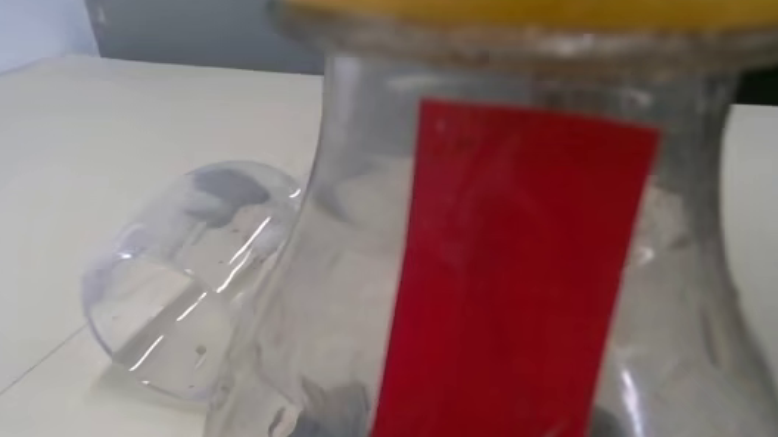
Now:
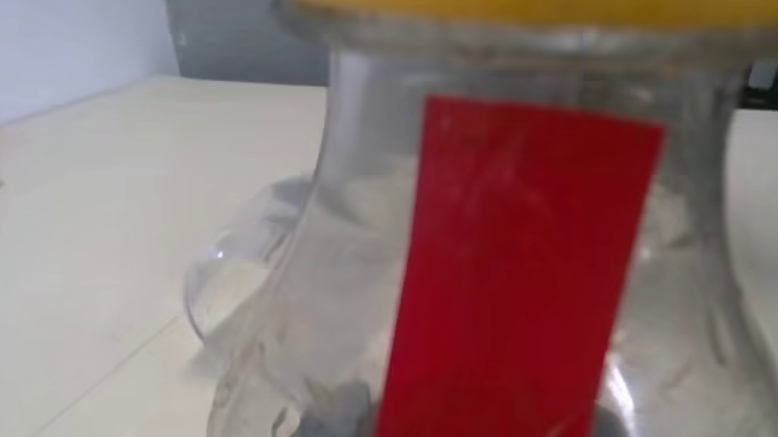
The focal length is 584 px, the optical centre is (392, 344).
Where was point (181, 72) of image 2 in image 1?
[100, 52]
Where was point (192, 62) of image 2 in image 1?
[112, 41]
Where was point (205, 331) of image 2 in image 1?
[113, 344]
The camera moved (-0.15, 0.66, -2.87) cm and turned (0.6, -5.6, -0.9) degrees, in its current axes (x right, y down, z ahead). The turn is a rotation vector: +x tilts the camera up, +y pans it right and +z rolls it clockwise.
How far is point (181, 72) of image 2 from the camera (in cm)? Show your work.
Match in image 1: (100, 52)
Lens distortion: small
Corrected for the turn = (100, 52) rotated by (-0.6, 5.6, 0.9) degrees = (174, 68)
Disparity in x = 174 - 181 = -7 px, too small to triangulate
Depth by eye ≈ 80.6 cm
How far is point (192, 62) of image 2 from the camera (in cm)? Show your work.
Match in image 1: (112, 41)
Lens distortion: small
Corrected for the turn = (112, 41) rotated by (-0.6, 5.6, 0.9) degrees = (185, 57)
Disparity in x = 185 - 192 = -7 px, too small to triangulate
Depth by eye ≈ 79.3 cm
